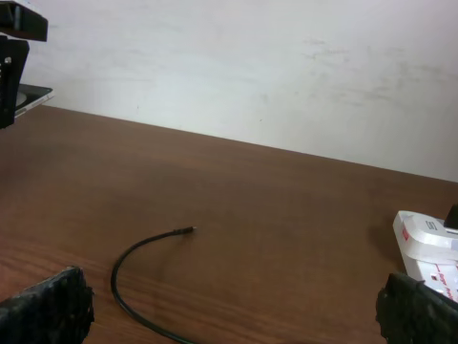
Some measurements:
How far to go forward till I'm level with the white adapter at <436, 247>? Tell me briefly. 19.3 centimetres more.
To get my fingers lined up with the white adapter at <436, 247>, which way and how far do I move sideways? Tell me briefly. Close to 21.0 centimetres to the right.
